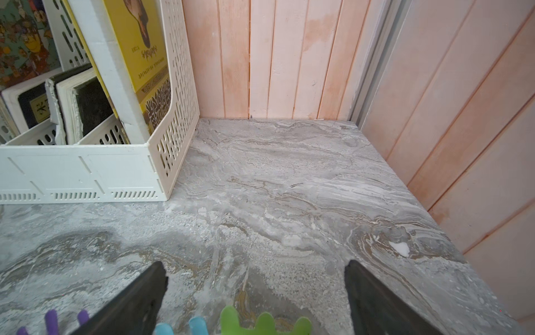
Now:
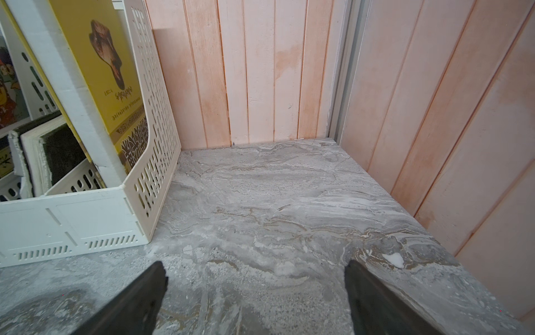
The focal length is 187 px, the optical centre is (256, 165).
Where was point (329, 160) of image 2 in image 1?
[347, 145]
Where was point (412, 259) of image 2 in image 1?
[419, 250]
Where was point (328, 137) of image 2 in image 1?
[349, 121]
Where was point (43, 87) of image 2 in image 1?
[72, 38]
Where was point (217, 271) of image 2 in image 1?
[228, 234]
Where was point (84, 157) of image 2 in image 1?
[111, 113]
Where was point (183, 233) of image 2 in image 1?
[199, 196]
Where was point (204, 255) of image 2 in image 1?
[217, 218]
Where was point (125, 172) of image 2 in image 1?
[148, 132]
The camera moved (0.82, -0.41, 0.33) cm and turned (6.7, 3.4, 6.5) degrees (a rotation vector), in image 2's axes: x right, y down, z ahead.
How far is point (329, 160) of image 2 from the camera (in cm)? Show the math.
In image 1: (347, 145)
Lens distortion: small
Without the rotation = (347, 145) rotated by (-6.7, -3.4, -6.5) degrees = (331, 158)
Shift in x = 331 - 329 = 2 px, too small to triangulate
Estimated depth ≈ 41.7 cm
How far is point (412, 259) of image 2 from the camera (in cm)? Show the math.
In image 1: (419, 250)
Lens distortion: small, but non-square pixels can throw off triangulation
Estimated depth ≈ 22.8 cm
